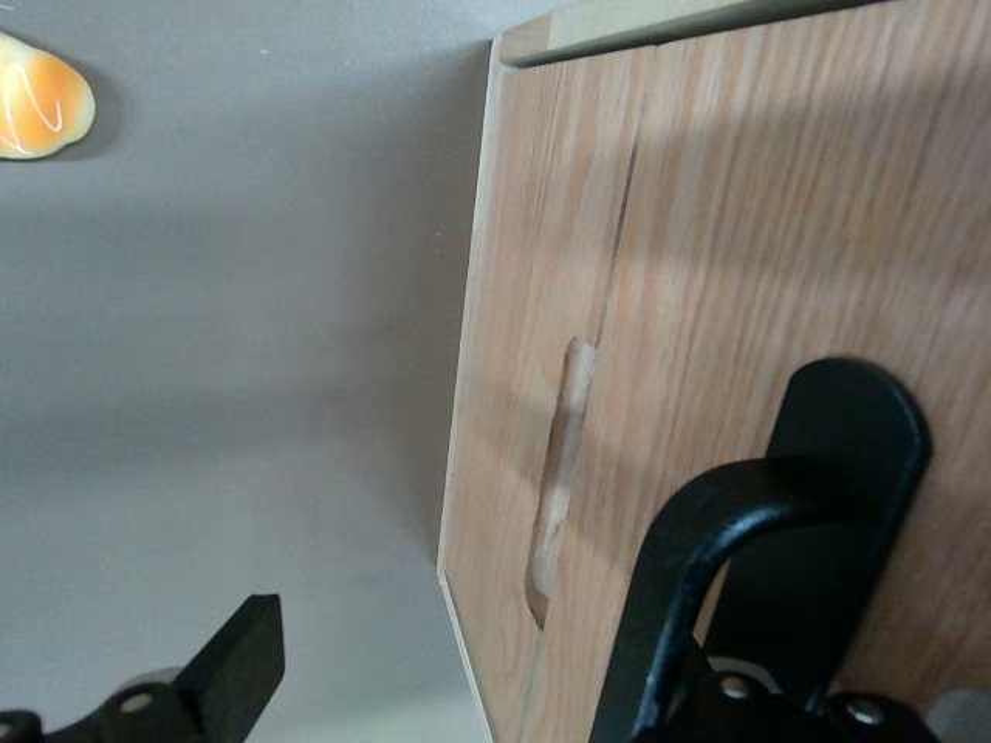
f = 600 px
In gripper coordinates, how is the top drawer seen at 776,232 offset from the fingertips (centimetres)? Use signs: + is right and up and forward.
(+6.9, +8.8, -2.6)
